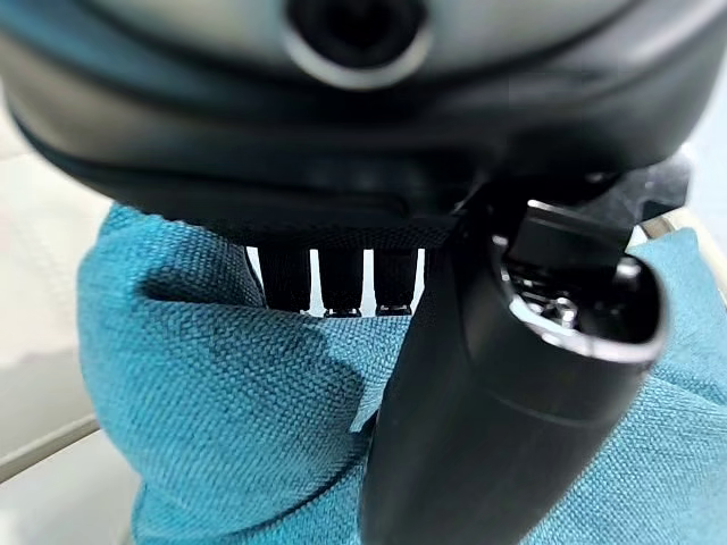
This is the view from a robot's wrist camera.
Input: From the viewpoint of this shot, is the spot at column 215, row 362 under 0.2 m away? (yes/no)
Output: Yes.
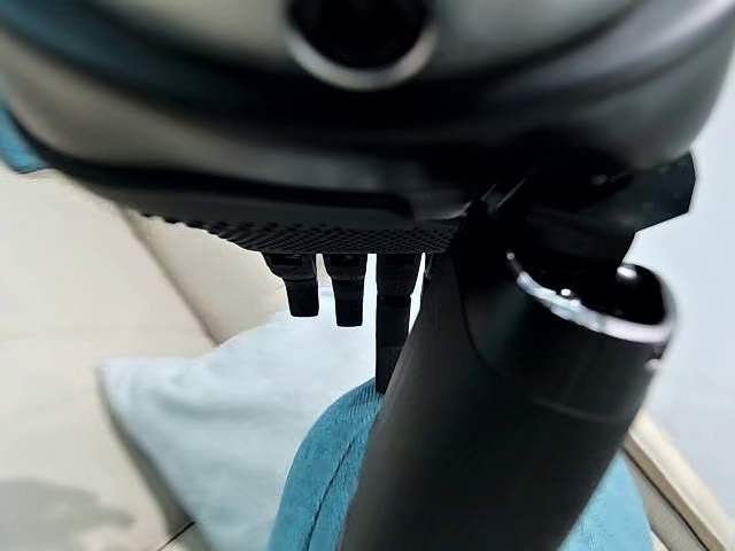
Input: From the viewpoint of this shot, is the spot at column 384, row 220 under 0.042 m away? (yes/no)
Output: No.
